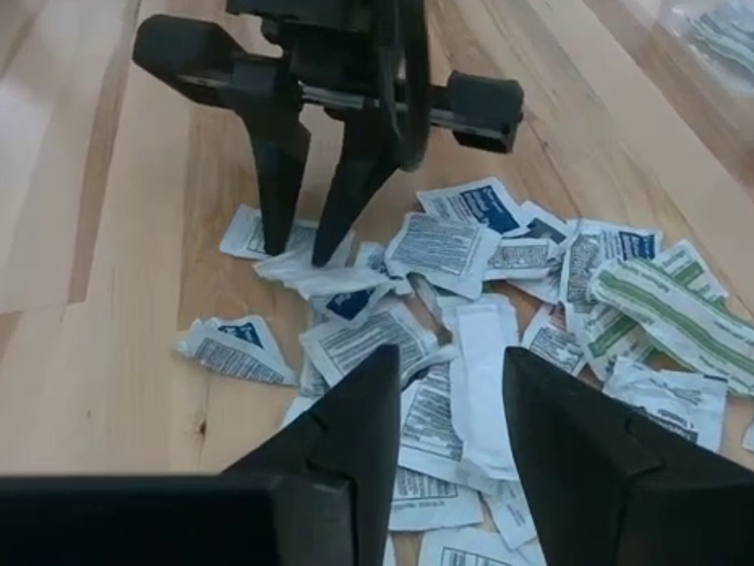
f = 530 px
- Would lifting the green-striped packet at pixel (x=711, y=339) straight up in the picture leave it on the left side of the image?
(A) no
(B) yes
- A
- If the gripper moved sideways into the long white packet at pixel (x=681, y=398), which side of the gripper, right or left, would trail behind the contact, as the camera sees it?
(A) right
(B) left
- B
